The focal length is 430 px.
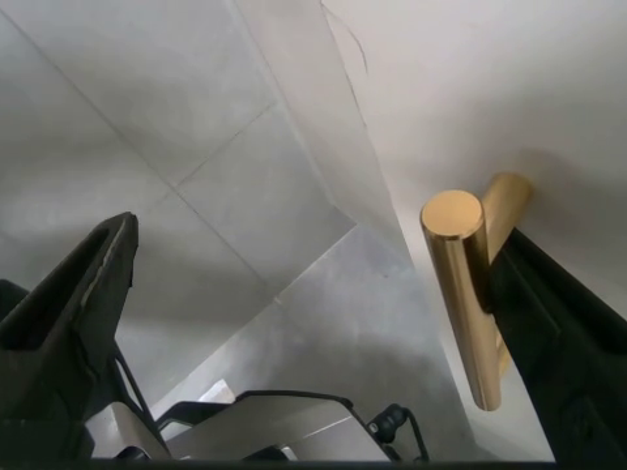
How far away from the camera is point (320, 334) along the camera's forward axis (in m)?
0.854

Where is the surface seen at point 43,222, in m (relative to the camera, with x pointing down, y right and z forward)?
(-0.017, -0.377, 0.563)

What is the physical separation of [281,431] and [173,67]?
18.89 inches

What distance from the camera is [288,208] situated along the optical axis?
779mm

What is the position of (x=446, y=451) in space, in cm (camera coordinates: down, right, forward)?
(33.5, 20.3, 68.2)

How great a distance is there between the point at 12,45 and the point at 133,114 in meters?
0.145

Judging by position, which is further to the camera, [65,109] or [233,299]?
[233,299]

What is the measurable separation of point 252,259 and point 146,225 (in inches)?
8.99

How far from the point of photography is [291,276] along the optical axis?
905mm

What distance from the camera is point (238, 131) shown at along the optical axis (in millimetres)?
619

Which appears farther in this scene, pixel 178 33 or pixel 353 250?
pixel 353 250

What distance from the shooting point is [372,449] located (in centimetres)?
49.6

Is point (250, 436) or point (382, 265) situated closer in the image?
point (250, 436)

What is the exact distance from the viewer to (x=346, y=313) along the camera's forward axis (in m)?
0.851

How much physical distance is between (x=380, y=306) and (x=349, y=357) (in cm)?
11.3

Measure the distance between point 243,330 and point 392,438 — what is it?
472 millimetres

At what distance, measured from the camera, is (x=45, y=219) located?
0.561 m

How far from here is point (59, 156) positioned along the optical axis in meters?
0.512

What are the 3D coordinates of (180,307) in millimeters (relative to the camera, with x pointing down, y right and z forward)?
(139, -253, 797)

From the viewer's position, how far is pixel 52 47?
43.3 centimetres

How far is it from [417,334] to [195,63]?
0.574 meters
